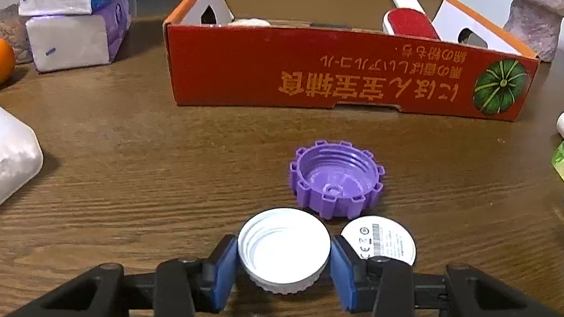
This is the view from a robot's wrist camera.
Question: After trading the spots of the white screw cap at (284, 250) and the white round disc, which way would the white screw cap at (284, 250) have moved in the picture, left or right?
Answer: right

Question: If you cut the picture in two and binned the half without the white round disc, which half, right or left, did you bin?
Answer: left

